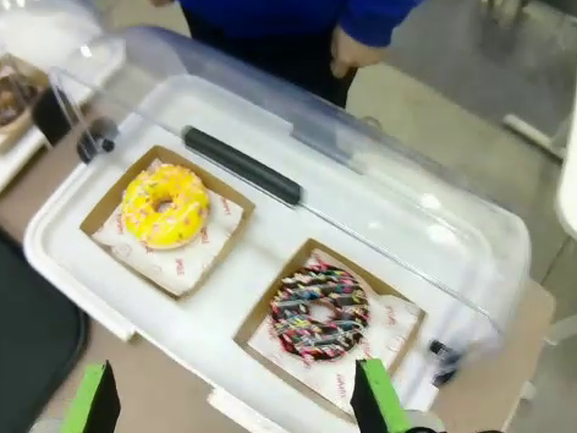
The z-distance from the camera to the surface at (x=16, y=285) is 429mm.
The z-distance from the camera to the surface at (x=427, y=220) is 297mm.
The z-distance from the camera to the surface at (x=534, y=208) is 1465mm.
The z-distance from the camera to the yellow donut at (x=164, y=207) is 454mm.
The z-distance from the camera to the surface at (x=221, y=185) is 462mm.
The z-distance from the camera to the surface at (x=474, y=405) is 403mm.
